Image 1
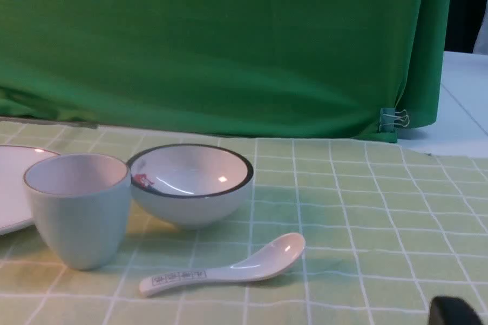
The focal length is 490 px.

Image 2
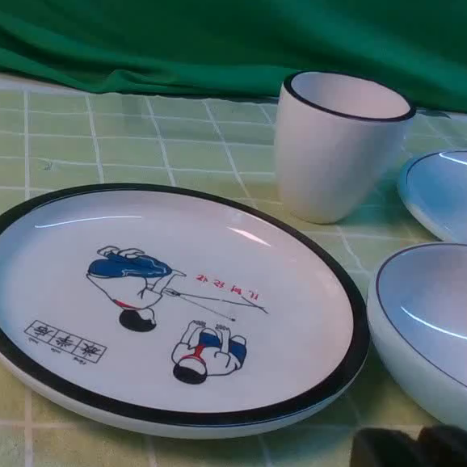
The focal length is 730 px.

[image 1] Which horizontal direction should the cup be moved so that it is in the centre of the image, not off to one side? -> right
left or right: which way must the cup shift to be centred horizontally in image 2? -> left
